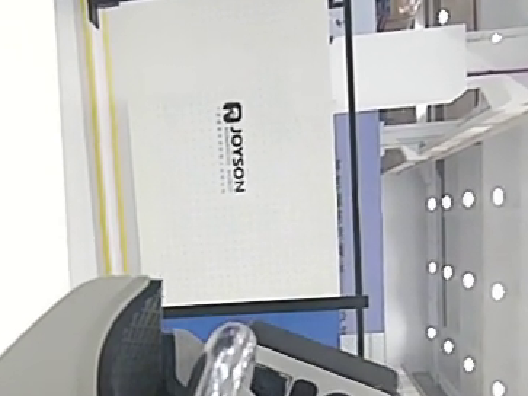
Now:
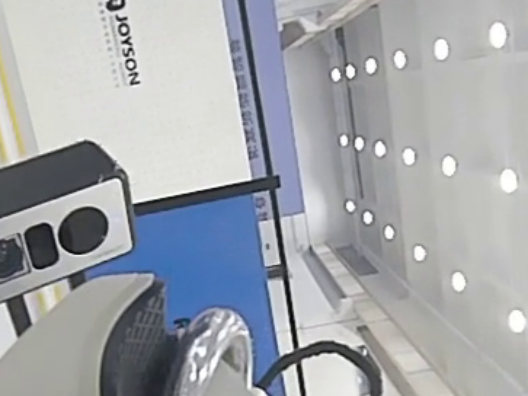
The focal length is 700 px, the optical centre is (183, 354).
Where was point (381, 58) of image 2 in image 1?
[480, 194]
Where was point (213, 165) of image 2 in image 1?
[302, 276]
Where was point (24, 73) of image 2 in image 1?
[136, 168]
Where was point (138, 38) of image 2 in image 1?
[249, 150]
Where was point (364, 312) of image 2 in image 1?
out of view
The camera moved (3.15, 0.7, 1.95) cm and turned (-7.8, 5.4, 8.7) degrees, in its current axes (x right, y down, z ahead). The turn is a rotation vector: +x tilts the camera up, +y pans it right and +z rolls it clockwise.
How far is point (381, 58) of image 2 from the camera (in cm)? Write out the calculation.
In image 1: (480, 194)
Lens distortion: small
Without the rotation = (480, 194) rotated by (7.8, -5.4, -8.7) degrees = (382, 58)
Parallax in x = 382 - 381 = 1 px, too small to triangulate
Estimated depth ≈ 809.6 cm
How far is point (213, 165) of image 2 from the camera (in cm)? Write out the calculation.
In image 1: (302, 276)
Lens distortion: small
Without the rotation = (302, 276) rotated by (7.8, -5.4, -8.7) degrees = (217, 167)
Parallax in x = 217 - 213 = 4 px, too small to triangulate
Estimated depth ≈ 320.2 cm
